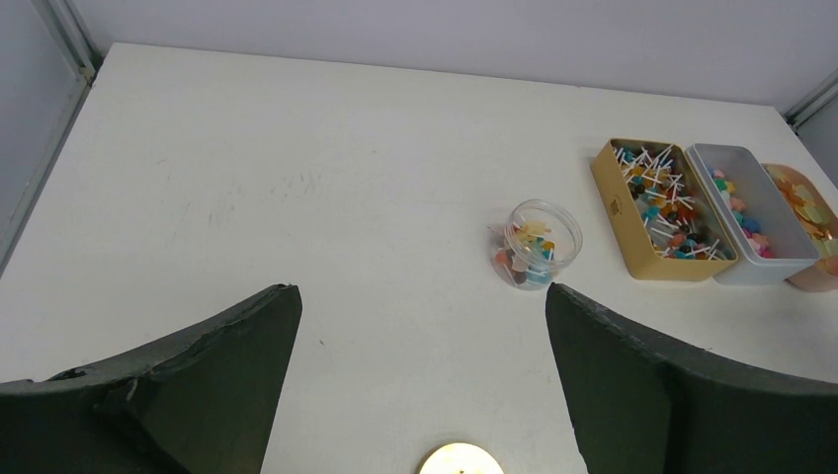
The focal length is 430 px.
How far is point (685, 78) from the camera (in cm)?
72.6
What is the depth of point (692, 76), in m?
0.722
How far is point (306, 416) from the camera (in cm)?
37.5
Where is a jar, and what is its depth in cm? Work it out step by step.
Pixel: (540, 247)
Opposite edges: (515, 287), (559, 206)
Span in the image = sqrt((559 - 515)^2 + (287 - 206)^2) = 92 px
True span ≈ 10.3 cm
Distance from the camera = focal length * true span / span in the image = 430 * 10.3 / 92 = 48.1 cm
